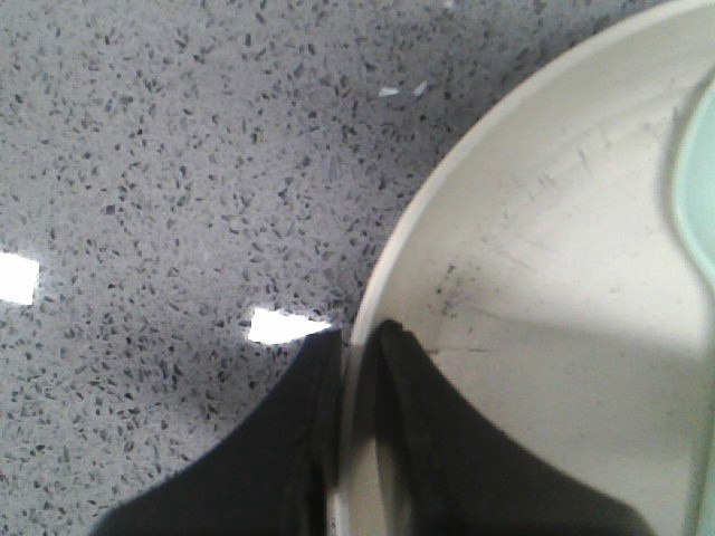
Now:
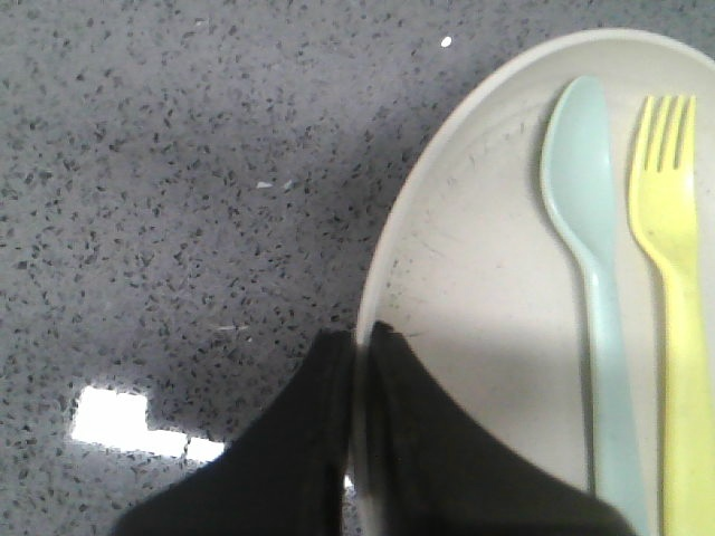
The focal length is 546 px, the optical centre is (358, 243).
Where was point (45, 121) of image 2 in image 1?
[120, 32]
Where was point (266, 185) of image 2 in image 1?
[391, 92]
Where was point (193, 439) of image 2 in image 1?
hidden
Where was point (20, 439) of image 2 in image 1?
[123, 409]
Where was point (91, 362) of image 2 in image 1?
[191, 323]
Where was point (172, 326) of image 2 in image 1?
[281, 282]
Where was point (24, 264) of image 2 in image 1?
[111, 208]
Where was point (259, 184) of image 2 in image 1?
[382, 91]
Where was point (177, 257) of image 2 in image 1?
[281, 195]
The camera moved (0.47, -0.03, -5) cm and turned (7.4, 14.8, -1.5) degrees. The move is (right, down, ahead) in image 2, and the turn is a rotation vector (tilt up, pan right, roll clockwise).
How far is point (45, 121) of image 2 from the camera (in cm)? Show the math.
In image 1: (120, 32)
Lens distortion: small
Corrected for the turn = (120, 32) rotated by (-7.4, -14.8, 1.5) degrees = (-52, 74)
Parallax in x = -52 - 45 = -97 px
Pixels from centre = -52 - 358 = -410 px
Depth = (focal length * move right - pixels from centre * move ahead) / parallax = (546 * 0.47 - (-410) * (-5)) / (-97) = (256.62 - 2050) / (-97) = -1793.38 / (-97) = 18.5 cm
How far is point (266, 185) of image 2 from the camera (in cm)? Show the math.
In image 1: (391, 92)
Lens distortion: small
Corrected for the turn = (391, 92) rotated by (-7.4, -14.8, 1.5) degrees = (252, 163)
Parallax in y = 163 - 185 = -22 px
Pixels from centre = 163 - 243 = -80 px
Depth = (focal length * move down - pixels from centre * move ahead) / parallax = (546 * (-0.03) - (-80) * (-5)) / (-22) = (-16.38 - 400) / (-22) = -416.38 / (-22) = 18.9 cm
